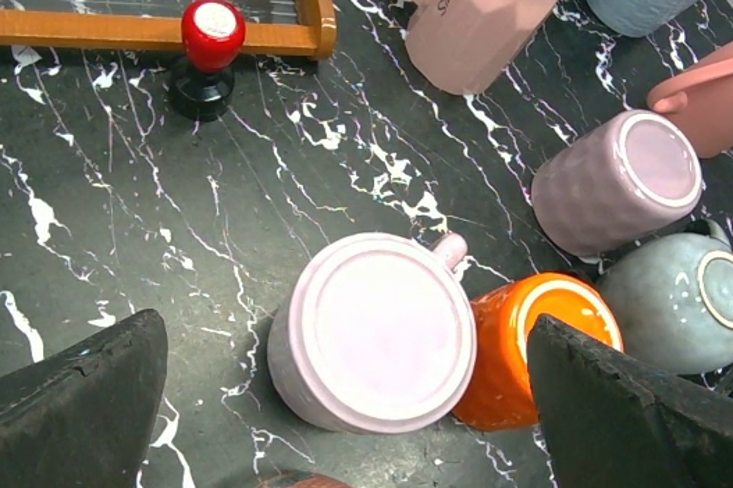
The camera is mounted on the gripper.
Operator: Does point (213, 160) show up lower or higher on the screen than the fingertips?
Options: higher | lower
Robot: higher
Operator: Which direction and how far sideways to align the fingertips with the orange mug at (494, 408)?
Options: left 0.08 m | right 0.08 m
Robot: right 0.08 m
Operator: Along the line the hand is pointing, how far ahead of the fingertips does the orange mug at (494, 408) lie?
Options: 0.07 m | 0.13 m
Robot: 0.07 m
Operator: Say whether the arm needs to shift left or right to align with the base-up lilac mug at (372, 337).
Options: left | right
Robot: right
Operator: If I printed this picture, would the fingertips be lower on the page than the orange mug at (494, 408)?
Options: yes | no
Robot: no
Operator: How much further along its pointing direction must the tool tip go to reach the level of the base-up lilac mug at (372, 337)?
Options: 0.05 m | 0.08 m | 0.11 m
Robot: 0.08 m
